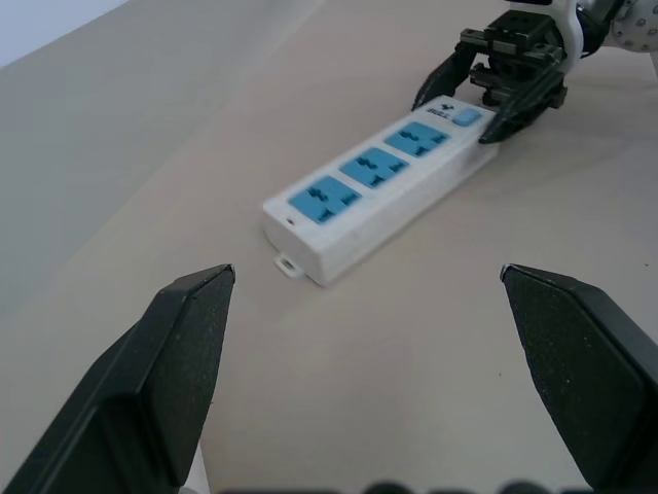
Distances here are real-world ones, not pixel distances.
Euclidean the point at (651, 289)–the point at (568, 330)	18.6 centimetres
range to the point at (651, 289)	21.2 centimetres
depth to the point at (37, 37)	55.8 centimetres
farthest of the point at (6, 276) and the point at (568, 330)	The point at (6, 276)
